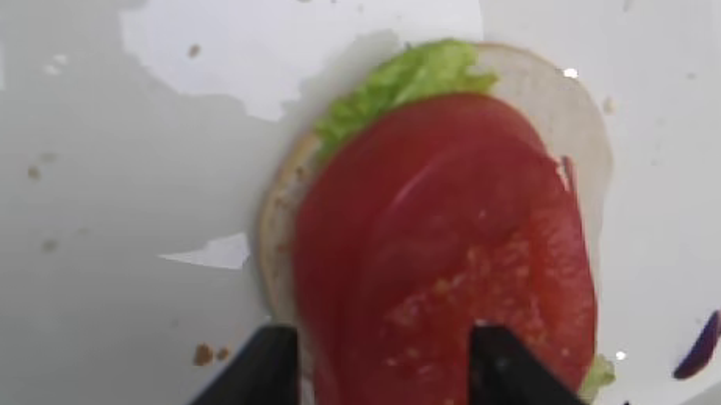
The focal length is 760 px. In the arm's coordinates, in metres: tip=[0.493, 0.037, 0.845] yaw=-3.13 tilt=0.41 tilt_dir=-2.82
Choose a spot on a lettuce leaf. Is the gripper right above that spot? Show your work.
Lettuce leaf: at (432, 69)
Going straight down, the gripper lands at: (325, 313)
Offset right in the picture ≈ 0.027 m
Offset up in the picture ≈ 0.045 m
Picture right, in the arm's axes = (cos(yaw), sin(yaw)) = (cos(-3.13), sin(-3.13)) = (-1.000, -0.012)
Picture up, in the arm's axes = (-sin(yaw), cos(yaw)) = (0.012, -1.000)
Move = offset right × picture right + offset up × picture up = 0.027 × (-1.000, -0.012) + 0.045 × (0.012, -1.000) = (-0.026, -0.045) m
Target = tip + move = (0.493, 0.037) + (-0.026, -0.045) = (0.467, -0.008) m
Length of the move = √((-0.026)² + (-0.045)²) = 0.052 m
Lined up (within 0.02 m)? 0.052 ≥ 0.02, so no
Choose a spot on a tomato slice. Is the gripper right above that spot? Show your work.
Tomato slice: at (438, 225)
Going straight down, the gripper lands at: (325, 313)
Offset right in the picture ≈ 0.022 m
Offset up in the picture ≈ 0.016 m
Picture right, in the arm's axes = (cos(yaw), sin(yaw)) = (cos(-3.13), sin(-3.13)) = (-1.000, -0.012)
Picture up, in the arm's axes = (-sin(yaw), cos(yaw)) = (0.012, -1.000)
Move = offset right × picture right + offset up × picture up = 0.022 × (-1.000, -0.012) + 0.016 × (0.012, -1.000) = (-0.022, -0.016) m
Target = tip + move = (0.493, 0.037) + (-0.022, -0.016) = (0.471, 0.021) m
Length of the move = √((-0.022)² + (-0.016)²) = 0.027 m
Lined up (within 0.02 m)? 0.027 ≥ 0.02, so no
